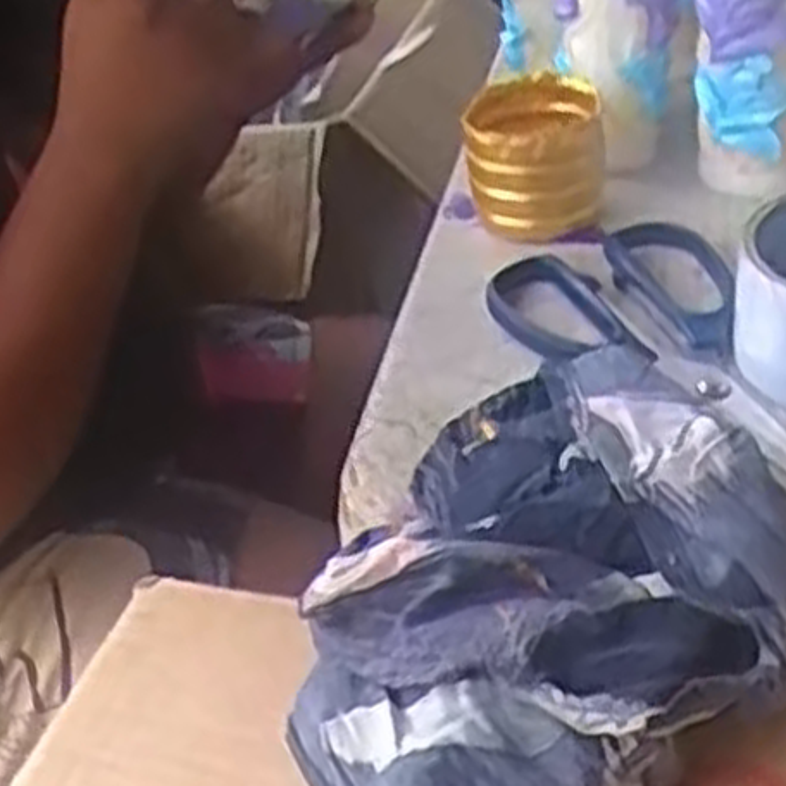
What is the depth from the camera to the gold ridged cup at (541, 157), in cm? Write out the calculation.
Edges: (533, 72), (533, 243)
Actual span parallel to the image plane ≈ 7.2 cm
Span in pixels = 243 - 72 = 171 px
Focal length ≈ 1340 px
Distance from the camera = focal length · actual span / span in pixels = 1340 · 7.2 / 171 = 56.4 cm
